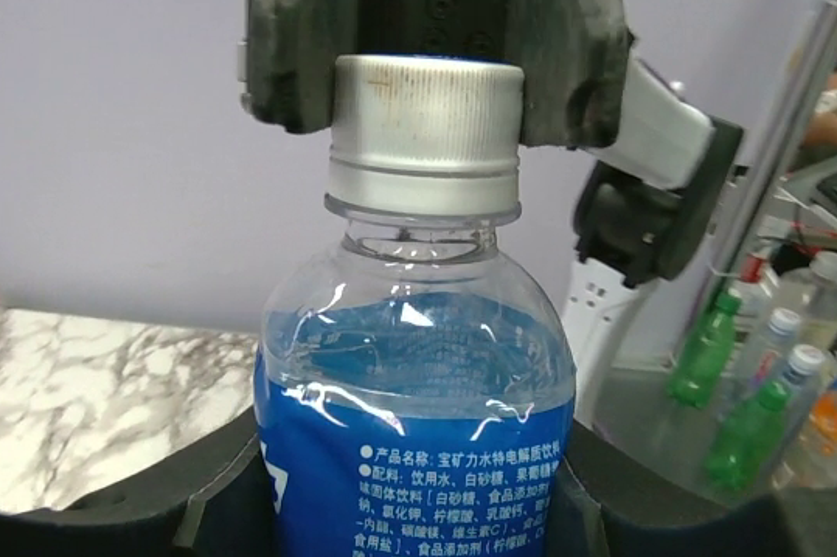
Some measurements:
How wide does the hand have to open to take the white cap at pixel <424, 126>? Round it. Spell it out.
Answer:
one inch
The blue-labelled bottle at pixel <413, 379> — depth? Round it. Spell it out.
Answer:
three inches
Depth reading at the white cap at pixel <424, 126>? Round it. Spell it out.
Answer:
three inches
